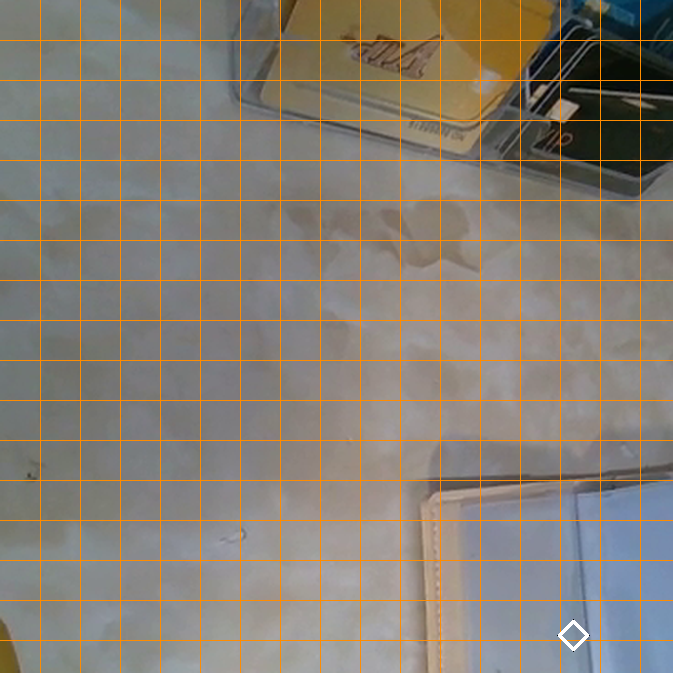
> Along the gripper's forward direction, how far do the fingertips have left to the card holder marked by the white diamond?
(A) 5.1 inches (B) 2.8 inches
(A)
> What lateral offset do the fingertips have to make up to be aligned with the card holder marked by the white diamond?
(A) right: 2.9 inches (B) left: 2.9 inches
(A)
